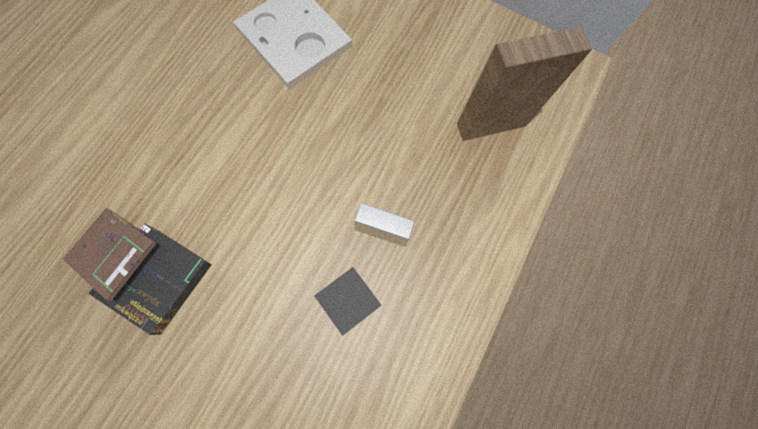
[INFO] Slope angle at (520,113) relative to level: 90 degrees
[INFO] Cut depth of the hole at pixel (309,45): 1.4 cm
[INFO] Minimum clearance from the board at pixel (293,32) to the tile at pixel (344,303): 26.9 cm
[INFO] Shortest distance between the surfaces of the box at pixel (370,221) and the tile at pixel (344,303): 4.6 cm
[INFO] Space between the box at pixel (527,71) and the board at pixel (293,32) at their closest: 19.3 cm
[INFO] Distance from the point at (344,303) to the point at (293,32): 38.9 cm
